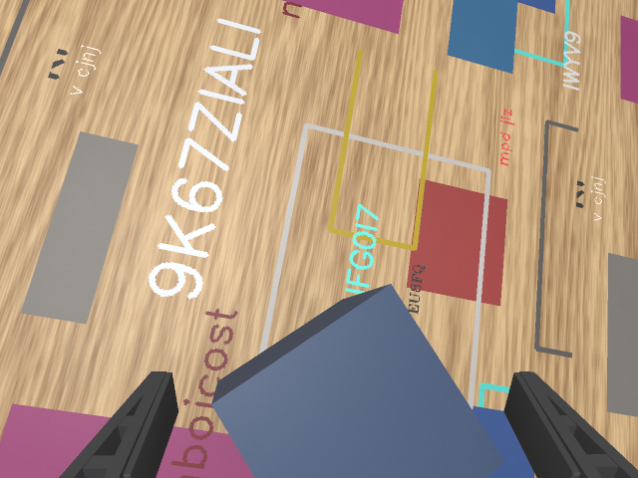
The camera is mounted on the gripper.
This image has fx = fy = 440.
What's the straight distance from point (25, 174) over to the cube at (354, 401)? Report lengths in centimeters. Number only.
11.3
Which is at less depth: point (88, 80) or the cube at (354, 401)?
cube at (354, 401)
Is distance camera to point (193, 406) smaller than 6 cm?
no
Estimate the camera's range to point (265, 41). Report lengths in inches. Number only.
6.0
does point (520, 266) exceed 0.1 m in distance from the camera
yes
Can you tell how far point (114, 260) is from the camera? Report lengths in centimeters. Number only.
12.8
